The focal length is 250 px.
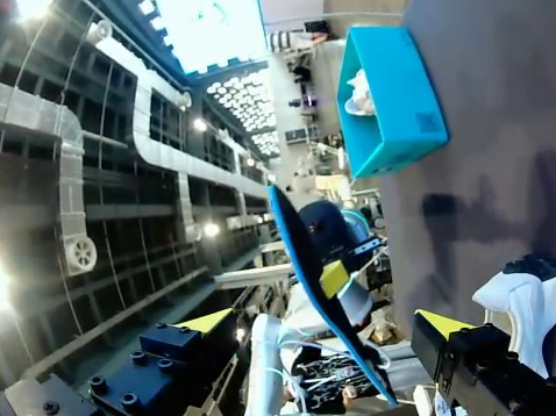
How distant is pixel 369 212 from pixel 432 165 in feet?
10.641

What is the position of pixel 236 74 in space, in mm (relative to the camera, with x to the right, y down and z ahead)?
(-1479, -4200, 6925)

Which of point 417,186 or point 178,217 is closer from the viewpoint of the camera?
point 417,186

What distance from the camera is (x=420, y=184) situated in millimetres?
547

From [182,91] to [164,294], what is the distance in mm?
5487

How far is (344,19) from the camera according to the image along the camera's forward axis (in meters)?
3.166

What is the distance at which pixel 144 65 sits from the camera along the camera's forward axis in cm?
456.6

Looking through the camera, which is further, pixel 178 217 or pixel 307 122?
pixel 307 122

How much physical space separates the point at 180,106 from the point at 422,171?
22.985 feet

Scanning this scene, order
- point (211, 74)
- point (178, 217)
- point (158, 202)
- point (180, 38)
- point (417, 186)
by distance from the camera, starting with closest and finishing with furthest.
point (417, 186) < point (180, 38) < point (158, 202) < point (178, 217) < point (211, 74)

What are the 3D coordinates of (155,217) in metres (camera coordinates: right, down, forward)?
(-2.869, 0.177, 5.183)

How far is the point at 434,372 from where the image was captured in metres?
0.067

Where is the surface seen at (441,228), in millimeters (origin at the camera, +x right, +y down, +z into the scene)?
(370, 43, 469)

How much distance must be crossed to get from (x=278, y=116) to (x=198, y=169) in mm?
2858

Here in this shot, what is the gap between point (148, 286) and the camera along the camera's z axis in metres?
4.475

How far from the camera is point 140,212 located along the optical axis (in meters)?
4.676

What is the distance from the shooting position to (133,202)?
452.0 centimetres

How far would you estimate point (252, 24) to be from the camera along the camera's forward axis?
1.321 meters

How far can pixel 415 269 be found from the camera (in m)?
0.661

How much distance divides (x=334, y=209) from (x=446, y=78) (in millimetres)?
334

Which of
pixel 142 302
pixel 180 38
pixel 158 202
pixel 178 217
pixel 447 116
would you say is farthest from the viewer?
pixel 178 217

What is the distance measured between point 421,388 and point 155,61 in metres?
7.934

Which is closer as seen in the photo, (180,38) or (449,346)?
(449,346)
